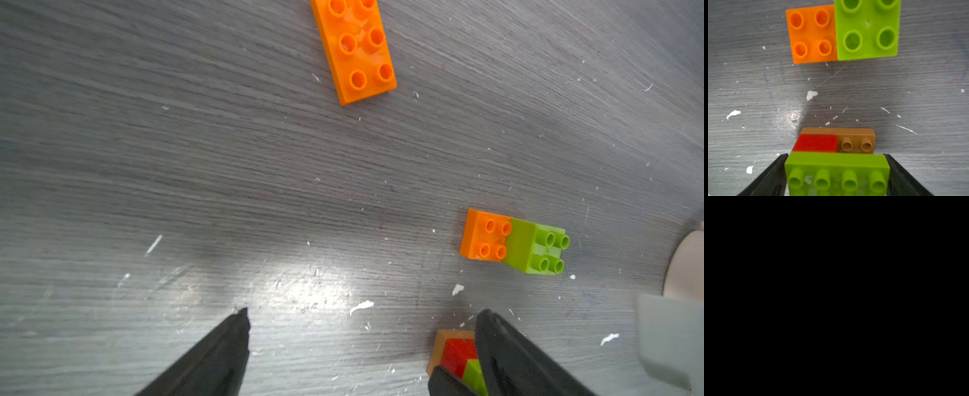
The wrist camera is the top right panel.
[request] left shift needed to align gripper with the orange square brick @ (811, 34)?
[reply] Yes.
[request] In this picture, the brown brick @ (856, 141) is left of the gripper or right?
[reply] For the brown brick @ (856, 141), it's right.
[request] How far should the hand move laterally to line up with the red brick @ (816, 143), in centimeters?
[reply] 1.8 cm to the left to line up with the red brick @ (816, 143).
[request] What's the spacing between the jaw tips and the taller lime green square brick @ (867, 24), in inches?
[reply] The fingertips are 3.6 in from the taller lime green square brick @ (867, 24).
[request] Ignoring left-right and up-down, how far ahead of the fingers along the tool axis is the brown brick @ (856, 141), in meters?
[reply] 0.006 m or so.
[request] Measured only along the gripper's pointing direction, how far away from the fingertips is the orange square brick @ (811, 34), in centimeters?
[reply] About 1.9 cm along the axis.
